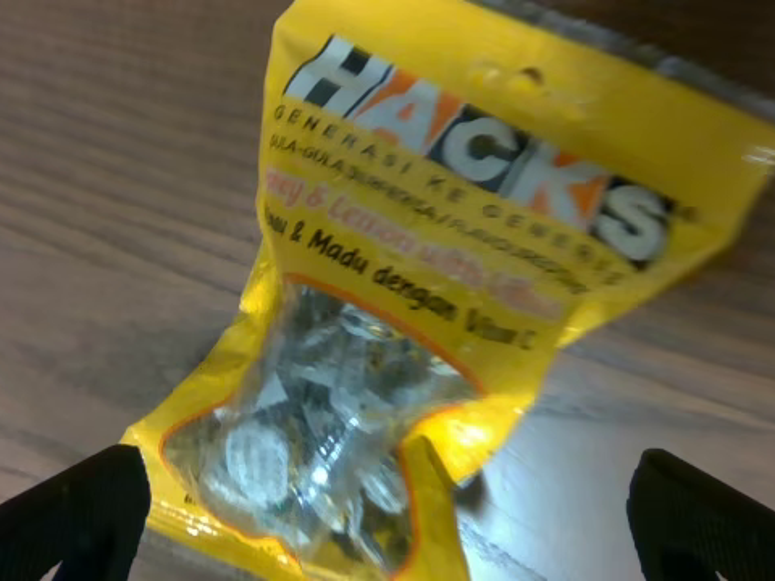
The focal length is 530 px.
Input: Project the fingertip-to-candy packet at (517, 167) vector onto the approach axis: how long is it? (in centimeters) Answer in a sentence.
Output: In the pointing direction, the distance still to close between the jaws and the candy packet at (517, 167) is 3.9 centimetres.
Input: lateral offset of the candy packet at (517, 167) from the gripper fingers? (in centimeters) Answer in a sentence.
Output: Lining my fingers up with the candy packet at (517, 167) takes a sideways move of 2.9 centimetres to the right.
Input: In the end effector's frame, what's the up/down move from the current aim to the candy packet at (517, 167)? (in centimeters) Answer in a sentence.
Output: The gripper's vertical error to the candy packet at (517, 167), expressed in its own frame, is 4.7 centimetres up.
